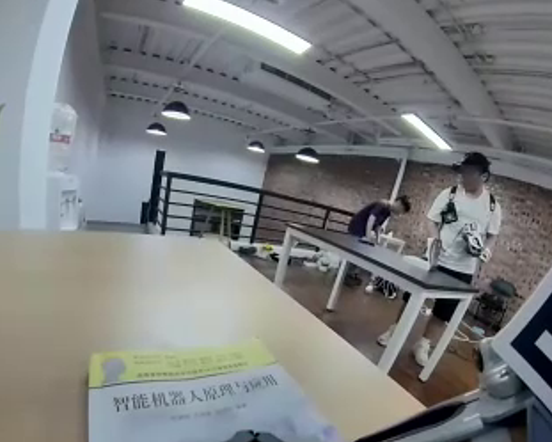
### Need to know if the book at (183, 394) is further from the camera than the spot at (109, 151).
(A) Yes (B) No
B

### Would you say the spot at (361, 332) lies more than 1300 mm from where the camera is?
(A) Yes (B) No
A

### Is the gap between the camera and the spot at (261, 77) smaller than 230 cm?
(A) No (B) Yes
A

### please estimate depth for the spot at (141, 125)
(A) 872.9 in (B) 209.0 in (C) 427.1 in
B

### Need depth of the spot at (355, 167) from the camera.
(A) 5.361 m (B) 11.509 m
A

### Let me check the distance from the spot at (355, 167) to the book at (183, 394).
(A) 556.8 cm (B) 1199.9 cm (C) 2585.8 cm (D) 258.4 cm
A

